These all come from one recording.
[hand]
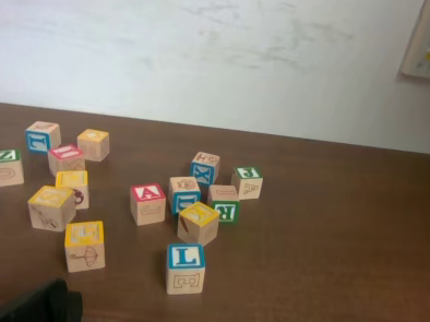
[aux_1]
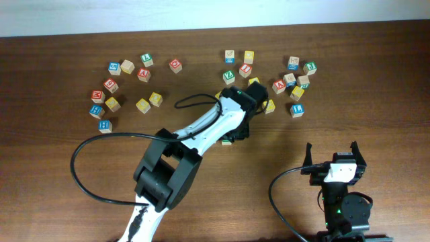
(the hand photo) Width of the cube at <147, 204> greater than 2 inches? no
